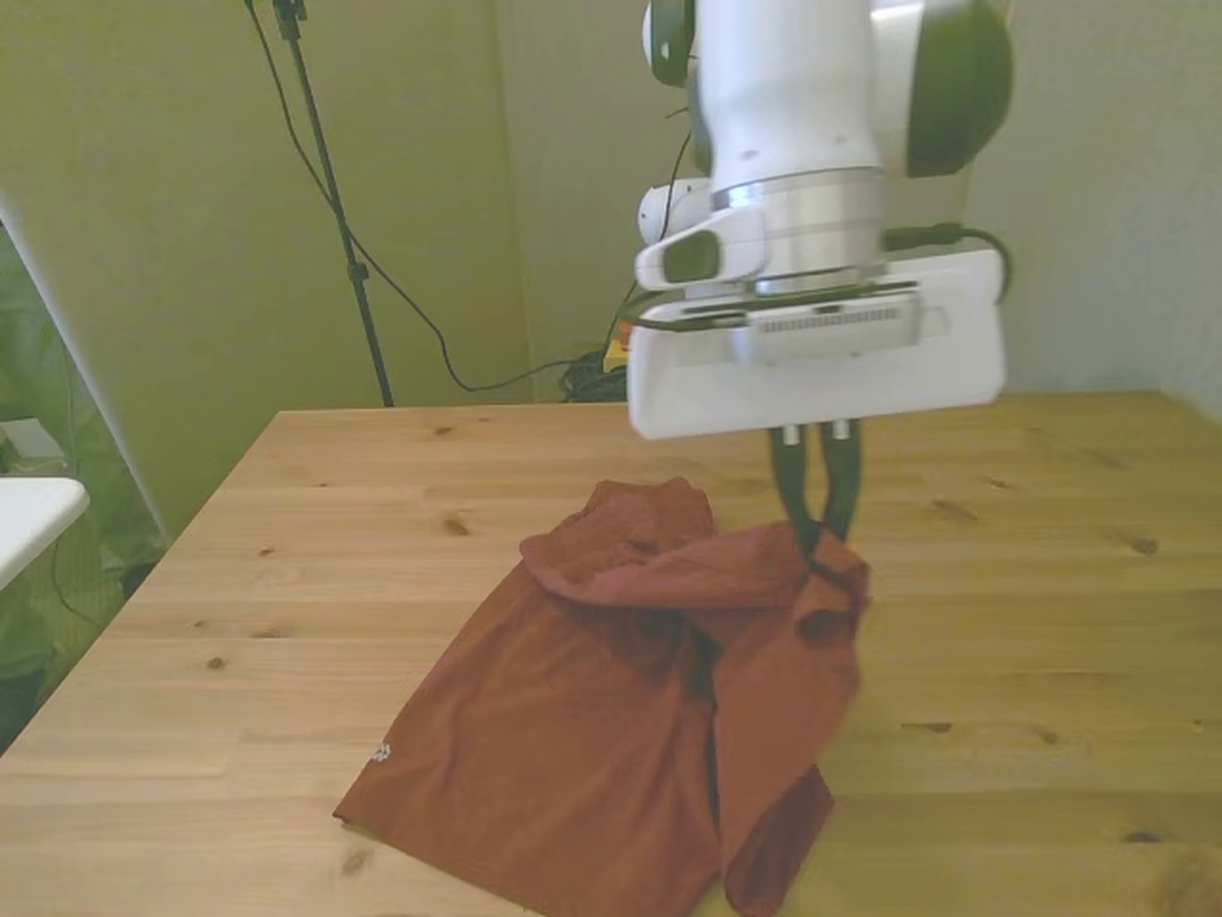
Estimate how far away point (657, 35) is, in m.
0.745
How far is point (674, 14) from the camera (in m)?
0.720
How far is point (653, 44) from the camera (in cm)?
75.5
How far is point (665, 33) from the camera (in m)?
0.740
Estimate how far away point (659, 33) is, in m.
0.743
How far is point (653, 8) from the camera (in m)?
0.739
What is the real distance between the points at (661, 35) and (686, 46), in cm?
2.7
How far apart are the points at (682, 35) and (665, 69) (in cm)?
3.9
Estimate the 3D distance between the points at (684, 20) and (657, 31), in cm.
2.8
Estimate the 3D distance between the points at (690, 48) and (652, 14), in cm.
5.0
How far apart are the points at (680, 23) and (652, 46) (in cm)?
4.0
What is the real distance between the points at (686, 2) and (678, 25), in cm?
2.5
